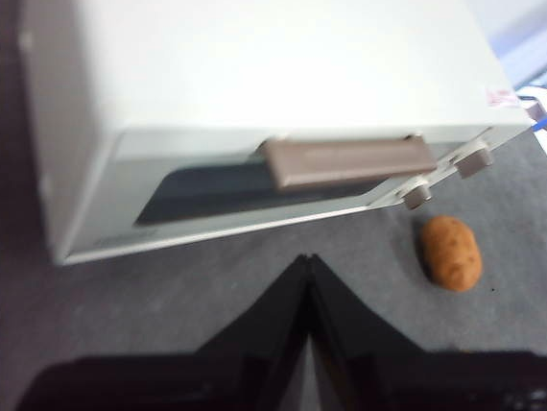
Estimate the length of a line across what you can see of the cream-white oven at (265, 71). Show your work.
Real size: about 38.1 cm
Edge pixels: (31, 110), (483, 36)
Size in the image = sqrt((483 - 31)^2 + (110 - 36)^2) = 458 px
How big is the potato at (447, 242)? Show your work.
Real size: about 9.1 cm
Edge pixels: (437, 216), (465, 290)
Size in the image = sqrt((465 - 437)^2 + (290 - 216)^2) = 79 px
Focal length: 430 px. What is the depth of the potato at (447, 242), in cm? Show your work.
Distance = focal length * real size / size in the image = 430 * 9.1 / 79 = 49.5 cm
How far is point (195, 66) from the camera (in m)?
0.210
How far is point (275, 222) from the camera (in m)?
0.411
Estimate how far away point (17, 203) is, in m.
0.330
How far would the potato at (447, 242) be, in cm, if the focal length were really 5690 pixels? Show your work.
Distance = focal length * real size / size in the image = 5690 * 9.1 / 79 = 655.4 cm
